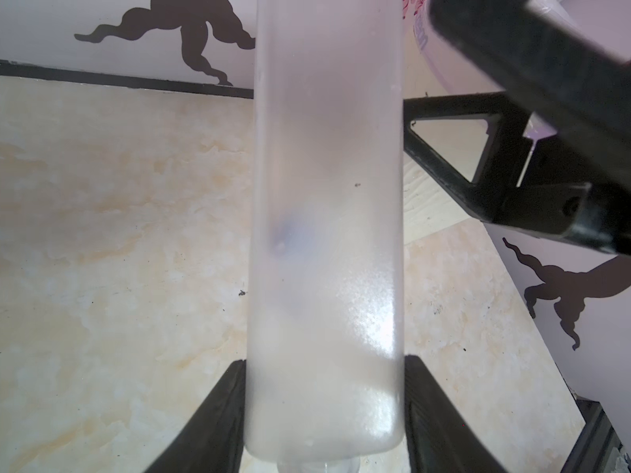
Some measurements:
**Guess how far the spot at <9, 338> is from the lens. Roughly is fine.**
Roughly 23 centimetres

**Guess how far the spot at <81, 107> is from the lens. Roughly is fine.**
Roughly 32 centimetres

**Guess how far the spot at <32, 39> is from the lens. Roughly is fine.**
Roughly 31 centimetres

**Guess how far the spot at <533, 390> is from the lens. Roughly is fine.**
Roughly 48 centimetres

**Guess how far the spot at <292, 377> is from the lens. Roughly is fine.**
Roughly 8 centimetres

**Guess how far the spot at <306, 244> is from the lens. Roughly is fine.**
Roughly 8 centimetres

